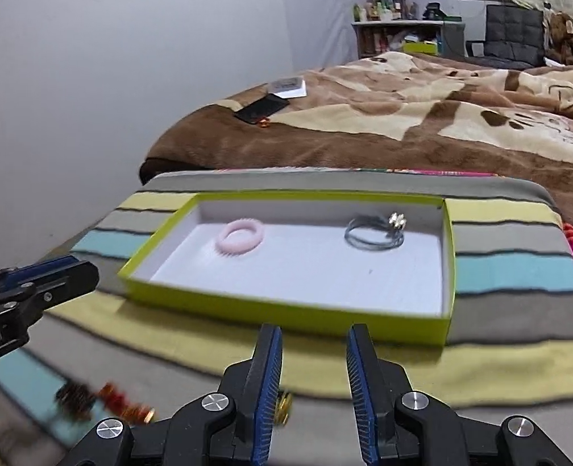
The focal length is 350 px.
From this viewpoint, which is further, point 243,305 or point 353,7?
point 353,7

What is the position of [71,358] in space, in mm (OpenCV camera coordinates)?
(-198, 111, 261)

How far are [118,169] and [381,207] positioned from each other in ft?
4.927

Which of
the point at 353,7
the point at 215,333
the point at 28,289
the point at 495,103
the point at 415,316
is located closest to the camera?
the point at 28,289

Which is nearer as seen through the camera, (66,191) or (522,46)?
(66,191)

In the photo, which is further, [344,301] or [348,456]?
[344,301]

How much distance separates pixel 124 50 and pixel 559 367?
1752 millimetres

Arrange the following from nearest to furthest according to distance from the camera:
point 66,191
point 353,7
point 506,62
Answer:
1. point 66,191
2. point 506,62
3. point 353,7

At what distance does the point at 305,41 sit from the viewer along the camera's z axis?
205.8cm

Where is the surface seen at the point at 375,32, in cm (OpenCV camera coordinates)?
(65.4, -155.0, 231.6)

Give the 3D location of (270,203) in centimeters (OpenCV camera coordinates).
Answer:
(-1.7, -3.2, 38.0)

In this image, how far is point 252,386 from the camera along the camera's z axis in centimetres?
8.3

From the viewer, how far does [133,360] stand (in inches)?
9.93

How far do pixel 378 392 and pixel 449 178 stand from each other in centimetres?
38.5

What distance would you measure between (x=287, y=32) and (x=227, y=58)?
490 mm

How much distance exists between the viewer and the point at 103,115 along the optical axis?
1374 mm

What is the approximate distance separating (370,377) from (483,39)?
2792mm

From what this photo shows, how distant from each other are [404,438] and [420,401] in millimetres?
11

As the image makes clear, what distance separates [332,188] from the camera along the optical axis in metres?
0.422

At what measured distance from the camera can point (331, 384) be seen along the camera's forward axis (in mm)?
210

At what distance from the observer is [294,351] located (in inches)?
9.35

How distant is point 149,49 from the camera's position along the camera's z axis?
1411mm

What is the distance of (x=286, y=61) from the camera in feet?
6.594
